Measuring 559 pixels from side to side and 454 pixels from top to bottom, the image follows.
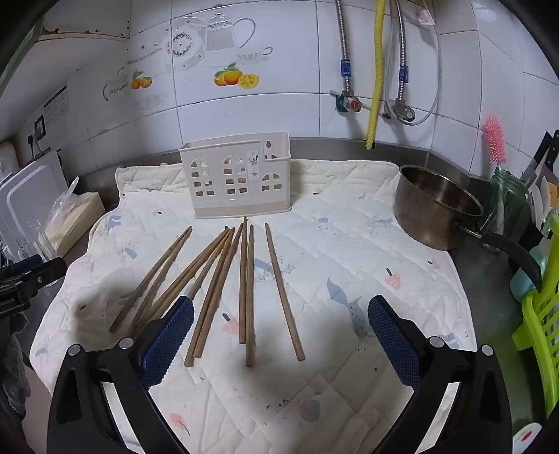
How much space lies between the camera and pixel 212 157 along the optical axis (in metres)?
0.330

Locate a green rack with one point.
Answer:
(542, 332)

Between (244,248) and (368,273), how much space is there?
18.6 centimetres

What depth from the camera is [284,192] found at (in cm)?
39.1

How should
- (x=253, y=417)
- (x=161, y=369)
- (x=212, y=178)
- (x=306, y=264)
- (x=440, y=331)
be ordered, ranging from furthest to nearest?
(x=212, y=178)
(x=306, y=264)
(x=440, y=331)
(x=253, y=417)
(x=161, y=369)

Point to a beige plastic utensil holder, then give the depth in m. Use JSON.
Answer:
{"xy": [234, 178], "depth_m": 0.359}

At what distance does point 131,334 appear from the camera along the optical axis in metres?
0.203

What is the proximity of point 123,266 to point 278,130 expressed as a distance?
430 mm

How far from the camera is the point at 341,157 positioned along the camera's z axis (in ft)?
1.528

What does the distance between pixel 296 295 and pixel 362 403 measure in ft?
0.495

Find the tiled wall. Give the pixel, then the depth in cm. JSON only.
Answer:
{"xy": [358, 78], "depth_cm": 36.5}

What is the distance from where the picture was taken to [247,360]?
190 mm

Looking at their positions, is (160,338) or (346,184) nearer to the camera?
(160,338)

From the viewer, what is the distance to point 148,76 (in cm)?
33.8

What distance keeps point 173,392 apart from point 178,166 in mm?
457

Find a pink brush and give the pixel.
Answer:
(494, 140)

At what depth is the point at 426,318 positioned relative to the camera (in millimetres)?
206

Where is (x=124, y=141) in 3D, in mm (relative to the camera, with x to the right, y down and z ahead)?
(-423, -265, 435)

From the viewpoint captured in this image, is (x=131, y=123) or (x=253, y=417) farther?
(x=131, y=123)

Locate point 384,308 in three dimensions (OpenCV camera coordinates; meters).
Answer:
(0.051, 0.034, 0.090)

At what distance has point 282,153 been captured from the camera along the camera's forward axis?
391 millimetres

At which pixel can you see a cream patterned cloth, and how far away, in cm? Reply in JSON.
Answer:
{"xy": [349, 244], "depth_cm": 32.7}

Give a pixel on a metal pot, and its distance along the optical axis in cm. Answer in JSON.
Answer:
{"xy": [437, 210], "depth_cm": 26.6}
